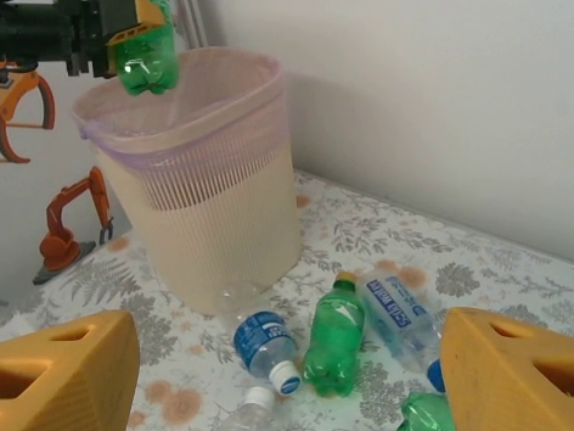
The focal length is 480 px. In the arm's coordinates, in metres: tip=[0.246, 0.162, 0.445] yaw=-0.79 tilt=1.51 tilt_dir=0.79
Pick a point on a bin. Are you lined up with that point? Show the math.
Bin: at (195, 156)
Spot straight below the gripper: below the picture
Gap right in the picture ≈ -0.129 m
Gap up in the picture ≈ 0.397 m
Picture right, in the arm's axes = (cos(yaw), sin(yaw)) = (cos(-0.79), sin(-0.79)) = (0.704, -0.710)
Picture up, in the arm's axes = (-sin(yaw), cos(yaw)) = (0.710, 0.704)
Move = gap right × picture right + gap up × picture up = -0.129 × (0.704, -0.710) + 0.397 × (0.710, 0.704) = (0.191, 0.371) m
Goal = tip + move = (0.246, 0.162) + (0.191, 0.371) = (0.437, 0.533) m
Length of the move = √(0.191² + 0.371²) = 0.417 m
Lined up (within 0.02 m)? 0.417 ≥ 0.02, so no
